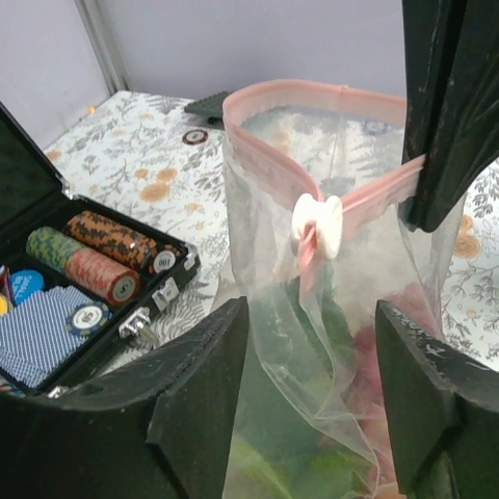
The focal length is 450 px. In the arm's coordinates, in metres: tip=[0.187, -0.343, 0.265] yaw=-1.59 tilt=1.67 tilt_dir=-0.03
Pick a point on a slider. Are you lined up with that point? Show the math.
Slider: pixel (318, 225)
Going straight down, the gripper lands at: (309, 310)
Error right in the image ≈ 0.005 m
Error up in the image ≈ -0.006 m (measured parallel to the ground, though from here the point appears above the landing spot)
Image right, in the arm's axes = (cos(yaw), sin(yaw)) = (cos(-1.59), sin(-1.59)) = (-0.019, -1.000)
Image up, in the arm's axes = (-sin(yaw), cos(yaw)) = (1.000, -0.019)
Move = error right * image right + error up * image up = 0.005 * (-0.019, -1.000) + (-0.006) * (1.000, -0.019) = (-0.006, -0.005) m
Goal = tip + move = (0.187, -0.343) + (-0.006, -0.005) = (0.181, -0.348) m
Distance to move = sqrt((-0.006)^2 + (-0.005)^2) = 0.008 m
Lined up (within 0.02 m)? 0.008 < 0.02, so yes
